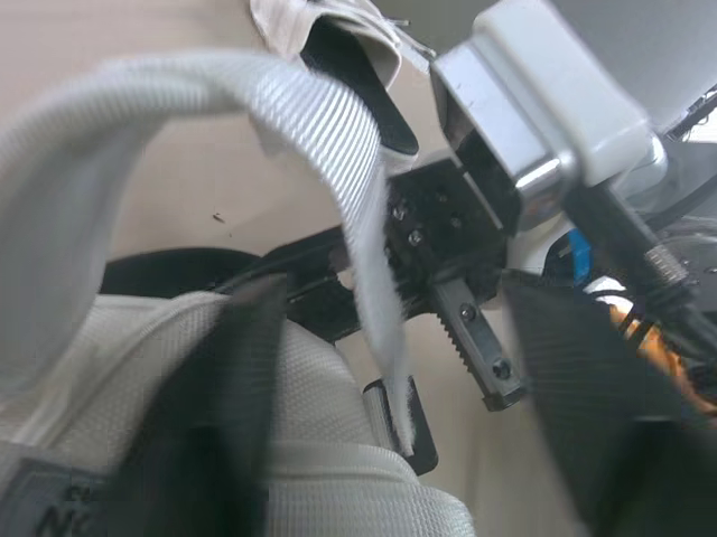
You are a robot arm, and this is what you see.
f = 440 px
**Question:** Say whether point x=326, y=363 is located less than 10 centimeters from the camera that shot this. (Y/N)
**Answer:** N.

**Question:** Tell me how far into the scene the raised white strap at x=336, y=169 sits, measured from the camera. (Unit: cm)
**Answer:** 7.5 centimeters.

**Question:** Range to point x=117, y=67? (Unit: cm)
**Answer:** 6.9 centimeters.

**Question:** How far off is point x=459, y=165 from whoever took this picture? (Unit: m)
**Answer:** 0.141 meters.

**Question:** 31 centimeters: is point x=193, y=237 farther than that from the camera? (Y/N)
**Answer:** N.

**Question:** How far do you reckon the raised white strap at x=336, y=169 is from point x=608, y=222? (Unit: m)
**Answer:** 0.067 meters.

